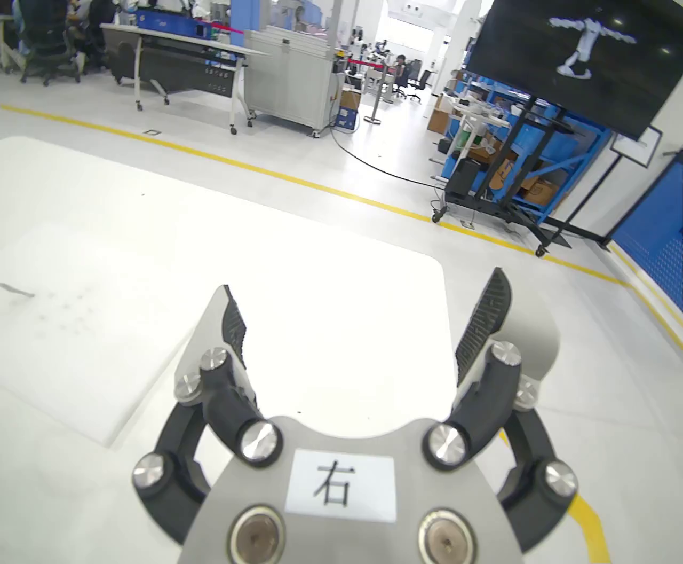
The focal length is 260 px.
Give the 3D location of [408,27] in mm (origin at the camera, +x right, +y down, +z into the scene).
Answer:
(1330, -4905, 4932)

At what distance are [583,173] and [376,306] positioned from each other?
3114 millimetres

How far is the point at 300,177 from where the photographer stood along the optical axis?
2234mm

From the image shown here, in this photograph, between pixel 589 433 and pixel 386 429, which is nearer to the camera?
pixel 386 429

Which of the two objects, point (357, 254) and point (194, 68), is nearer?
point (357, 254)

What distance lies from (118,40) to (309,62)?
7.787 ft

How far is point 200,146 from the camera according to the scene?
2250mm

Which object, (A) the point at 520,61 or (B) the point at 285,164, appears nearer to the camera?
(A) the point at 520,61

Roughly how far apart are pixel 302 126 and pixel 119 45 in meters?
2.364

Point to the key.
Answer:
[16,290]

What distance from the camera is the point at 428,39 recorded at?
5039mm

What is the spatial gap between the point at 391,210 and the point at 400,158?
1.277 m

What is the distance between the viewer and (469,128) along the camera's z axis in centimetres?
265.8

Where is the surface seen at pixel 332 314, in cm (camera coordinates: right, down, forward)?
(-1.5, 6.6, 34.9)

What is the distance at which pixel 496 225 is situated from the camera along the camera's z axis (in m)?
2.358

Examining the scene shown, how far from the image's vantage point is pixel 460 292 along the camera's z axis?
5.270ft

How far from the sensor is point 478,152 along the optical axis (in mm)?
2695

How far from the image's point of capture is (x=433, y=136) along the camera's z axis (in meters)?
4.181
